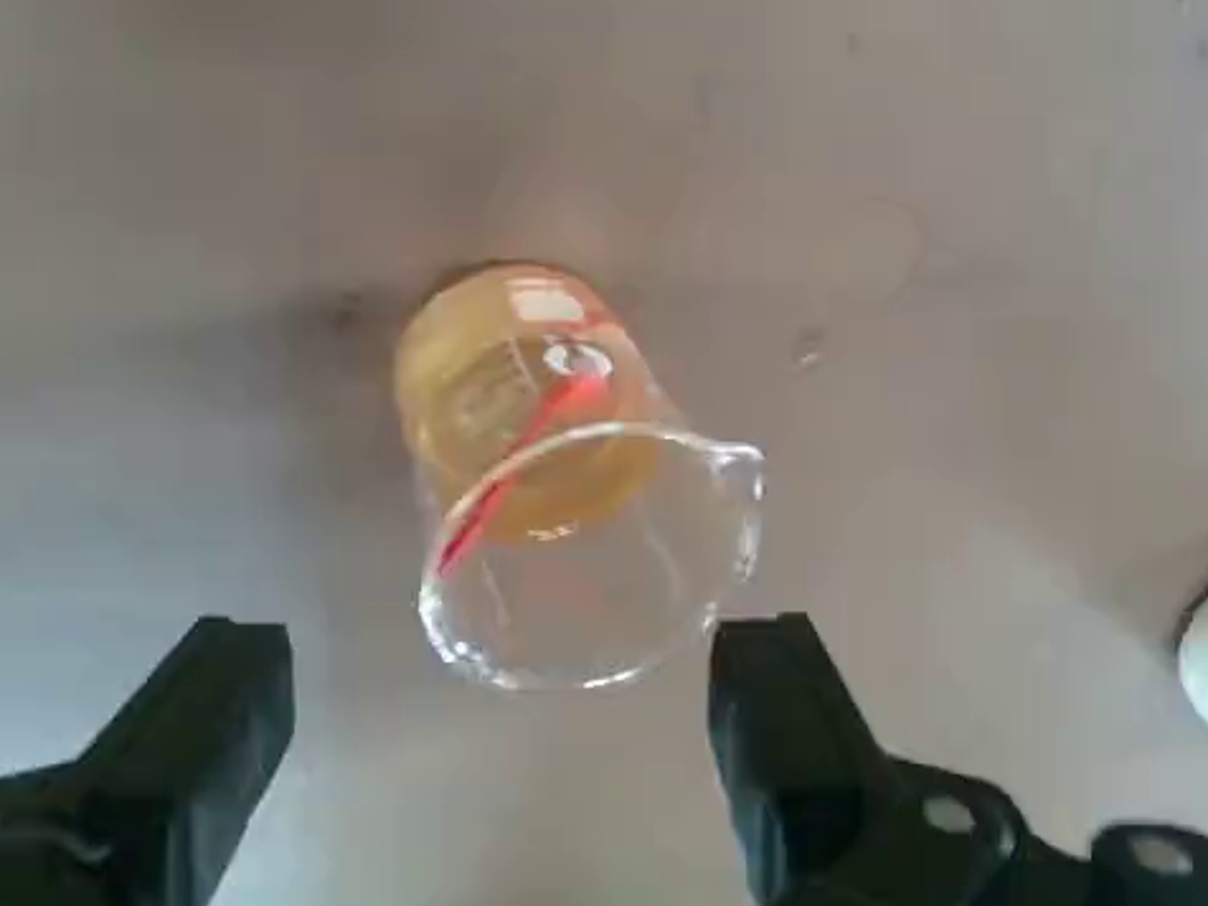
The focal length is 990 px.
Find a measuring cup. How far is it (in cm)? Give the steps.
Pixel: (595, 531)
Edge pixels: (562, 271), (607, 682)
Size in pixels = sqrt((607 - 562)**2 + (682 - 271)**2) = 413 px
Real size ~ 11.1 cm
Distance from the camera = focal length * real size / size in pixels = 990 * 11.1 / 413 = 26.6 cm
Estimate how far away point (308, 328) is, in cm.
27.8
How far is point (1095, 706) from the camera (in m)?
0.470
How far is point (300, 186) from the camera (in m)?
0.259
